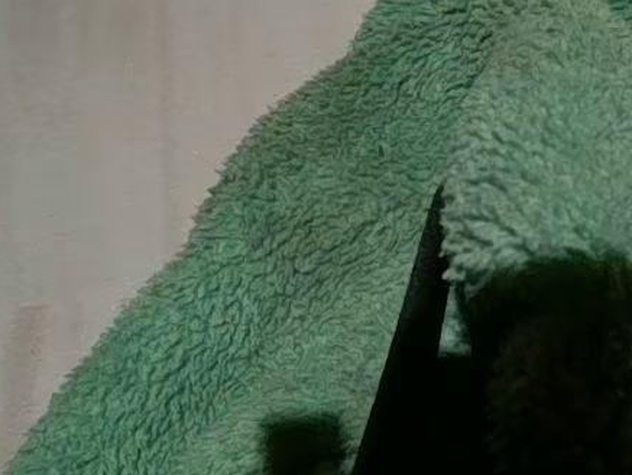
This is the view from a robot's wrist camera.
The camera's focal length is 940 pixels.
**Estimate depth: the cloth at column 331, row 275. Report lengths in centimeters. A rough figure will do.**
13 centimeters

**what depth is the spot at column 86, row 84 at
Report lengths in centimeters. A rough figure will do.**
19 centimeters

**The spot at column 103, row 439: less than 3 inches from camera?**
no

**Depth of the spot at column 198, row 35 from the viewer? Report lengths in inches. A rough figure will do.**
7 inches

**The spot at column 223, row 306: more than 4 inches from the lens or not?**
yes

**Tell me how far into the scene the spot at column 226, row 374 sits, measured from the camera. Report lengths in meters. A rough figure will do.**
0.14 meters

